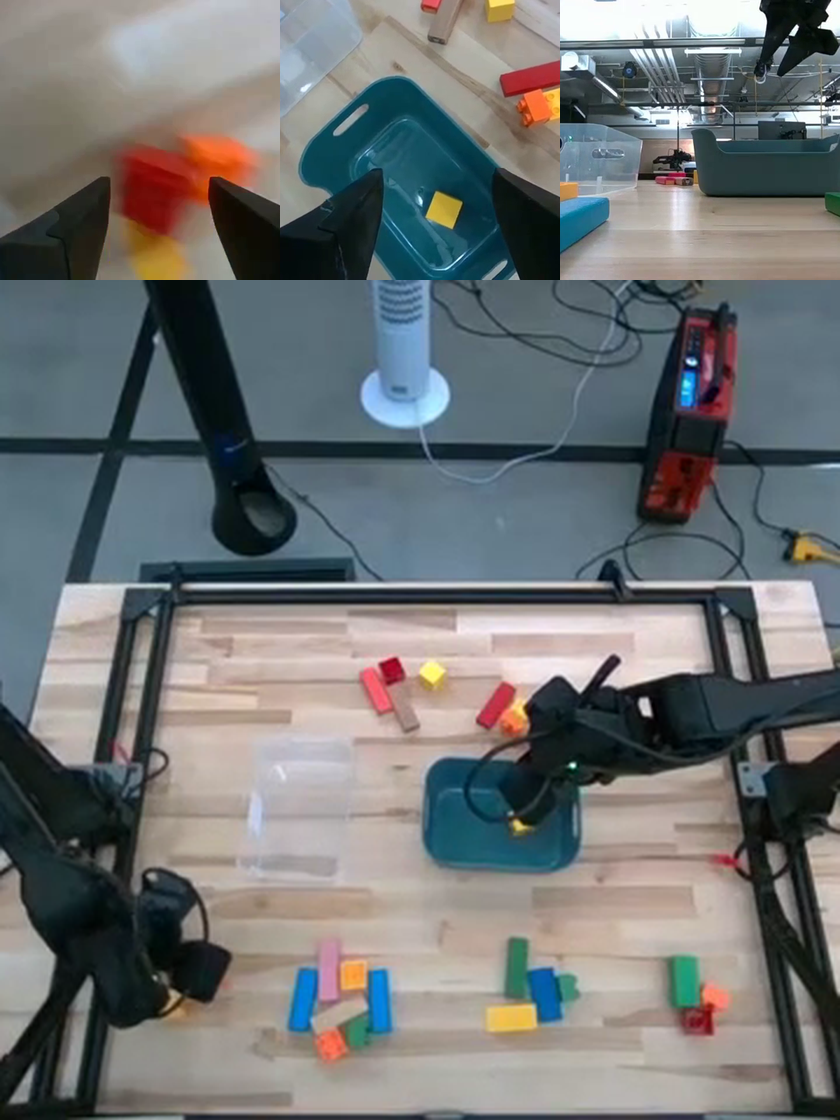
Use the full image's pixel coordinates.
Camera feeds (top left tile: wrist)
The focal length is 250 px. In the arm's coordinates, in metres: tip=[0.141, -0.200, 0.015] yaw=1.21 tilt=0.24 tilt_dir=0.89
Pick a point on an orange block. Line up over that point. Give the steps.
Orange block: at (222, 159)
Spot straight below the gripper: (144, 156)
Error right in the image ≈ 0.046 m
Error up in the image ≈ -0.007 m
Image right, in the arm's axes = (cos(yaw), sin(yaw)) = (cos(1.21), sin(1.21)) = (0.353, 0.936)
Image up, in the arm's axes = (-sin(yaw), cos(yaw)) = (-0.936, 0.353)
Move = error right × image right + error up × image up = 0.046 × (0.353, 0.936) + (-0.007) × (-0.936, 0.353) = (0.023, 0.041) m
New position = tip + move = (0.141, -0.200) + (0.023, 0.041) = (0.164, -0.159) m
Length of the move = √(0.023² + 0.041²) = 0.047 m
Lined up before the move (within 0.02 m)? 0.047 ≥ 0.02, so no
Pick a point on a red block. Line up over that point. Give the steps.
Red block: at (152, 190)
Spot straight below the gripper: (144, 156)
Error right in the image ≈ 0.005 m
Error up in the image ≈ -0.021 m
Image right, in the arm's axes = (cos(yaw), sin(yaw)) = (cos(1.21), sin(1.21)) = (0.353, 0.936)
Image up, in the arm's axes = (-sin(yaw), cos(yaw)) = (-0.936, 0.353)
Move = error right × image right + error up × image up = 0.005 × (0.353, 0.936) + (-0.021) × (-0.936, 0.353) = (0.021, -0.003) m
New position = tip + move = (0.141, -0.200) + (0.021, -0.003) = (0.162, -0.203) m
Length of the move = √(0.021² + (-0.003)²) = 0.021 m
Lined up before the move (within 0.02 m)? 0.021 ≥ 0.02, so no
